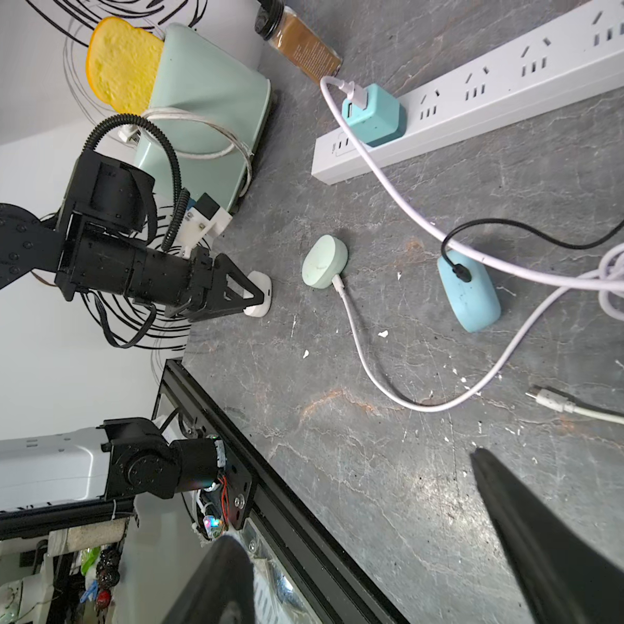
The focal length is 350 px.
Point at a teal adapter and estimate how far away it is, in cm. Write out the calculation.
Pixel: (378, 124)
Edge pixels: (352, 130), (399, 102)
Apparent size = √((399 - 352)² + (130 - 102)²) = 55 px
Physical size ≈ 5.1 cm
Distance = focal length × physical size / apparent size = 350 × 5.1 / 55 = 32.5 cm
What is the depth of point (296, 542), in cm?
33.7
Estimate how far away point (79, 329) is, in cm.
67.2
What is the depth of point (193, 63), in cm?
49.4
